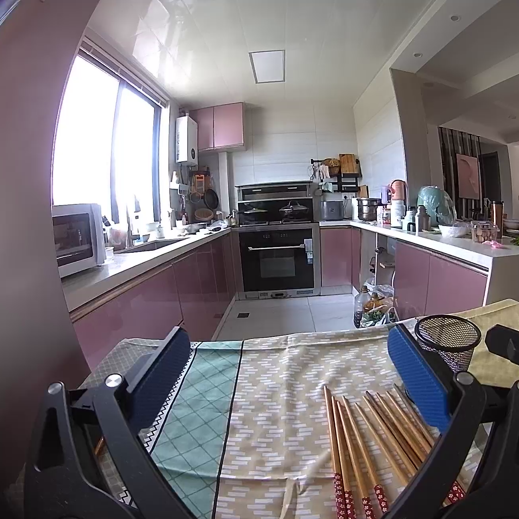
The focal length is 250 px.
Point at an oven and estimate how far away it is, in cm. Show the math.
Location: (278, 256)
Edge pixels: (240, 262), (319, 259)
Size in pixels = √((319 − 240)² + (262 − 259)²) = 79 px
Physical size ≈ 83.2 cm
Depth = focal length × physical size / size in pixels = 250 × 83.2 / 79 = 263.3 cm
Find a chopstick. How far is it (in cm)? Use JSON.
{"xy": [327, 397], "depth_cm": 28.3}
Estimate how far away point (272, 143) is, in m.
2.824
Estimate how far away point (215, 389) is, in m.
0.304
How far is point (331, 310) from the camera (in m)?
2.252
